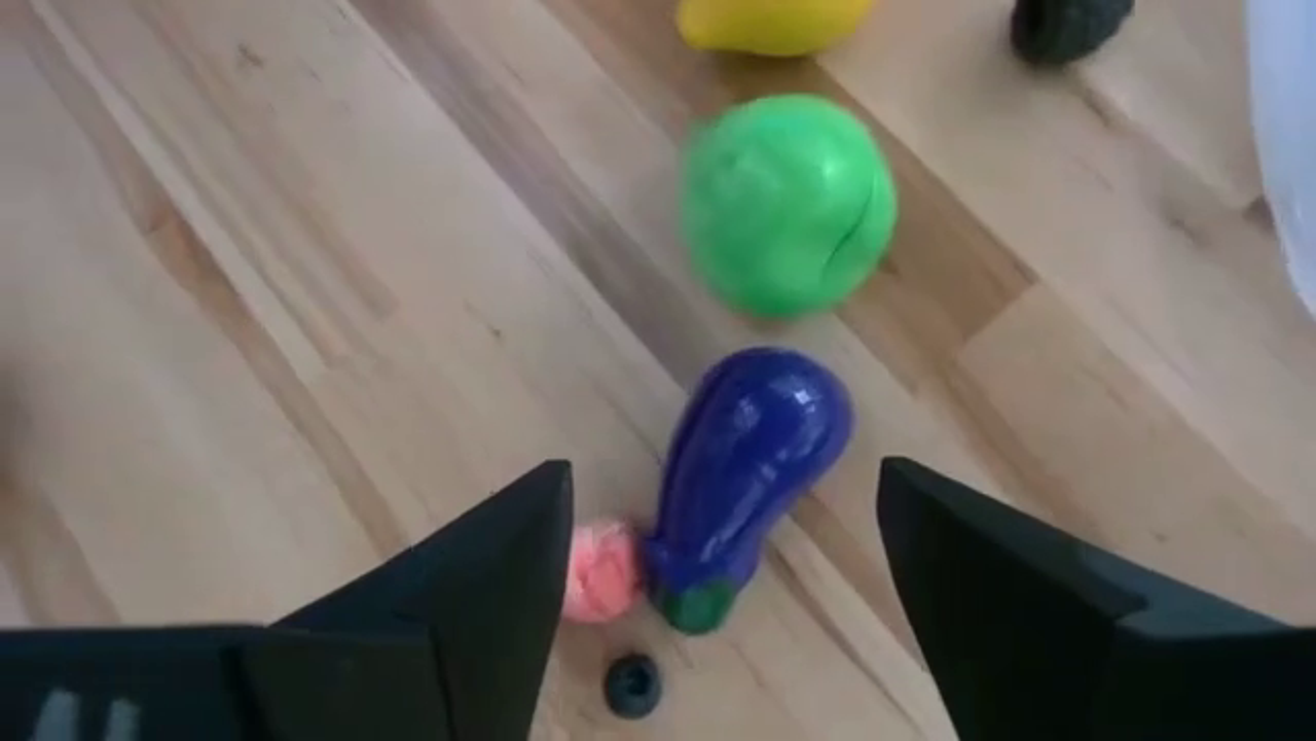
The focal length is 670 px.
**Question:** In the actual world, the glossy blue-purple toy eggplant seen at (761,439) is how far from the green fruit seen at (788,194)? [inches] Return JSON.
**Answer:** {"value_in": 2.1}

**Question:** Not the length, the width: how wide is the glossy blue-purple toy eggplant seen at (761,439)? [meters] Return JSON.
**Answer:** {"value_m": 0.030}

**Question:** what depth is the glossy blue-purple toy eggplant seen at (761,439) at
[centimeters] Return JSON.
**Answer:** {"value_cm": 15.1}

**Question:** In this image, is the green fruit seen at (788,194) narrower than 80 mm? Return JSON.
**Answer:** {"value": true}

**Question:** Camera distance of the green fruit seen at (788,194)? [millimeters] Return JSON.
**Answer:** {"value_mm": 139}

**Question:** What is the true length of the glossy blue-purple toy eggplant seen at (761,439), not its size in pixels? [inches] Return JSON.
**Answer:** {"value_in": 2.7}

